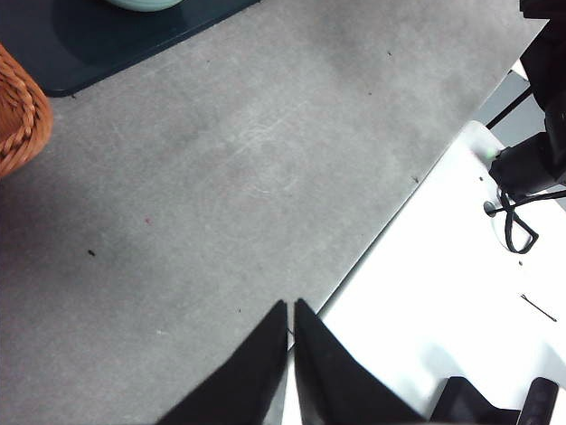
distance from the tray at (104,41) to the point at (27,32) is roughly 2in
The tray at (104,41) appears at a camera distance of 13in.
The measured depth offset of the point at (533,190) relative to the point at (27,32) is 5in.
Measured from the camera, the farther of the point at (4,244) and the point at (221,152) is the point at (221,152).
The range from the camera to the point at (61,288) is 11in.
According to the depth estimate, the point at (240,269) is 13in from the camera.
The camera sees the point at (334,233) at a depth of 15in.
